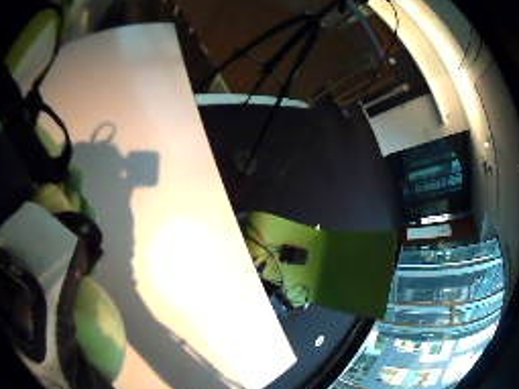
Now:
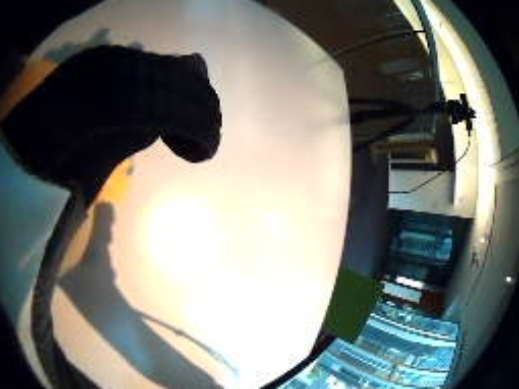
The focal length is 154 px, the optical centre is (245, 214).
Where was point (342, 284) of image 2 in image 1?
[344, 249]
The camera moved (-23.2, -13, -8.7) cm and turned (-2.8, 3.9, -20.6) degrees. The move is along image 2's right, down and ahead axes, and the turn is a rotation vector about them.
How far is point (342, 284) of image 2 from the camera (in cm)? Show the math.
Match in image 1: (344, 249)
Lens distortion: too large to triangulate
Depth by eye ≈ 74.2 cm
